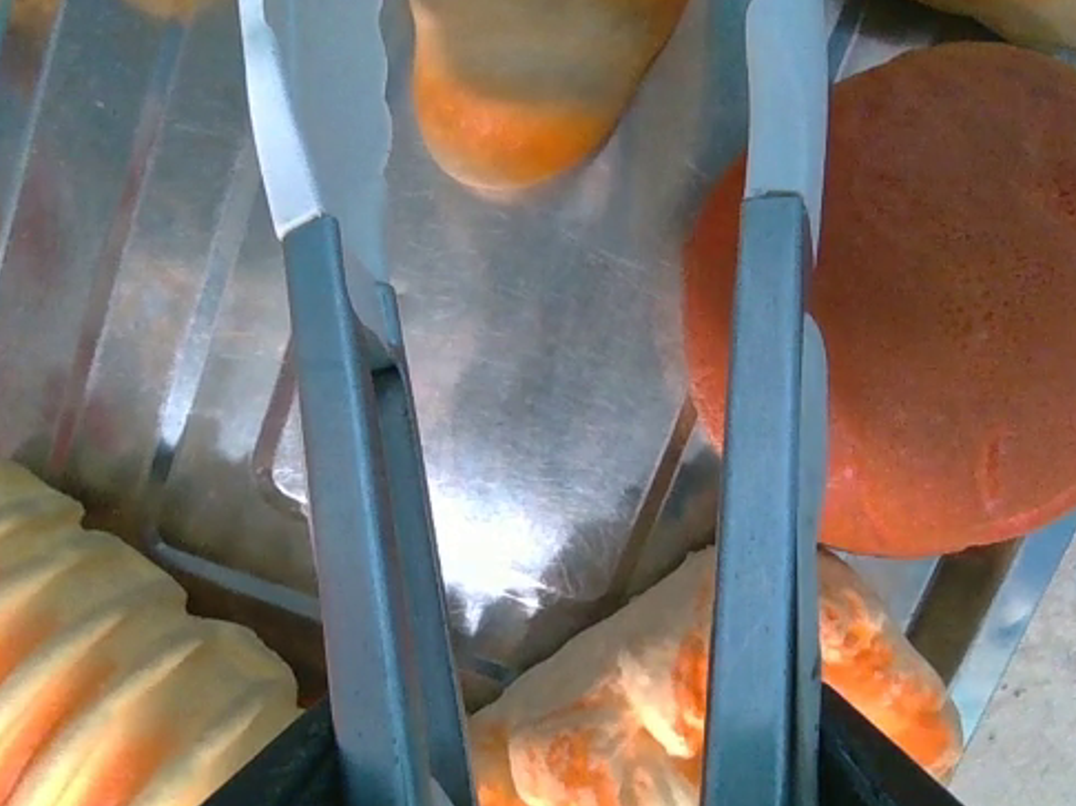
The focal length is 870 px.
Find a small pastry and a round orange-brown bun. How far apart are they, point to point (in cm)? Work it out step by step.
Small pastry: pixel (532, 38), depth ≈ 15.0 cm
Round orange-brown bun: pixel (964, 304), depth ≈ 13.8 cm
Difference in the image plane ≈ 8.4 cm
Depth difference = 15.0 − 13.8 = 1.2 cm
Straight-line distance = √(difference in the image plane² + depth difference²) = √(8.4² + 1.2²) = 8.5 cm
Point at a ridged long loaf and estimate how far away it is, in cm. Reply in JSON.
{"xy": [45, 680], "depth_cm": 15.6}
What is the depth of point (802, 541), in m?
0.08
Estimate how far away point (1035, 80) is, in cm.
14.3
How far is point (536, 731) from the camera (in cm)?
16.9
